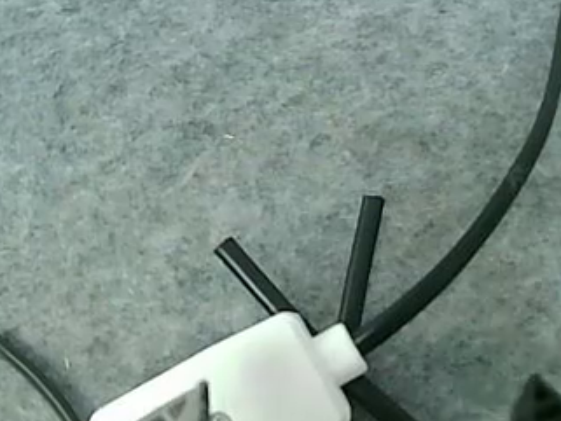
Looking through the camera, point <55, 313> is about 20.6 cm away.
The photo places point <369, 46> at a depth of 22.9 cm.
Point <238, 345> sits 16.0 cm from the camera.
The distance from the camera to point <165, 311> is 20.0 cm.
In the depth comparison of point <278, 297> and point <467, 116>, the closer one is point <278, 297>.
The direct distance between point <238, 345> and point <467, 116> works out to 9.3 cm.
